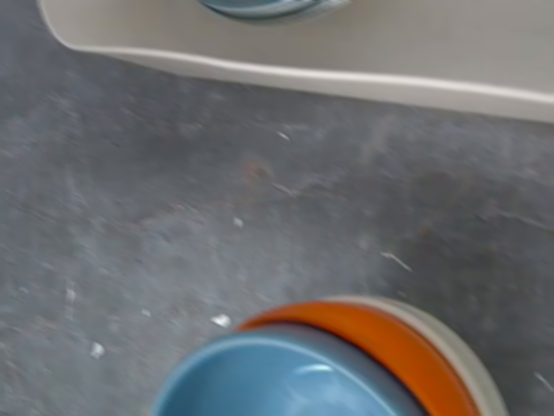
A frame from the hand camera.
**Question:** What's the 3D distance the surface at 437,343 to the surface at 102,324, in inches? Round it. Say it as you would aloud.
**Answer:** eleven inches

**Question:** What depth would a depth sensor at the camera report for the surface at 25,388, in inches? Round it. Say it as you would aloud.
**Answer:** eighteen inches

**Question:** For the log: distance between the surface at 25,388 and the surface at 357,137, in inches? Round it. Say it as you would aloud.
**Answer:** thirteen inches

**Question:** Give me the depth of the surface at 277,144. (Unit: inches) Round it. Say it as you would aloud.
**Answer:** twelve inches

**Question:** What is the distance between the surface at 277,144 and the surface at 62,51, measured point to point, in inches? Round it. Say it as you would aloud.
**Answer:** nine inches

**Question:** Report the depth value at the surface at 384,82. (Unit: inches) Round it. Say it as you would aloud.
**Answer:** seven inches

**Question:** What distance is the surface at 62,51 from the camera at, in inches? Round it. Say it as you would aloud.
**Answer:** eighteen inches

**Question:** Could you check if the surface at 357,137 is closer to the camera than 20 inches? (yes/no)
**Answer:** yes

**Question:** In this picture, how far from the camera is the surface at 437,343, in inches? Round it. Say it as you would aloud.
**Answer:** seven inches

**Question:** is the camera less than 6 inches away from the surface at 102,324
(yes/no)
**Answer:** no

